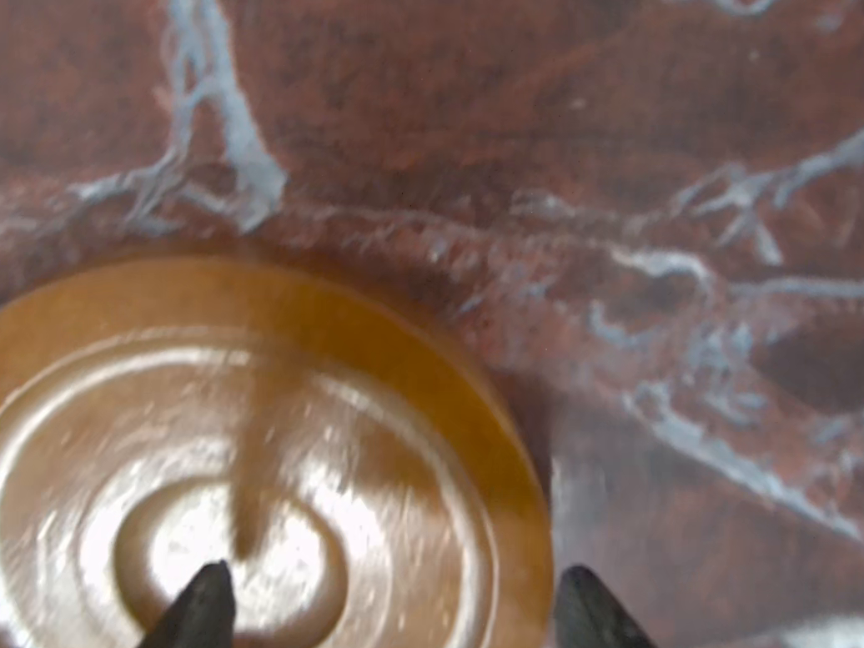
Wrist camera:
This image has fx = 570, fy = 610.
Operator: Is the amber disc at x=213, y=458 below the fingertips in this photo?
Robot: no
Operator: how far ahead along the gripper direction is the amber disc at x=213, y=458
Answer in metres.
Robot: 0.007m
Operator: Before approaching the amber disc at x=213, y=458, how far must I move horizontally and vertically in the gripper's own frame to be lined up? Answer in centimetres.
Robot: left by 2.7cm, up by 2.1cm
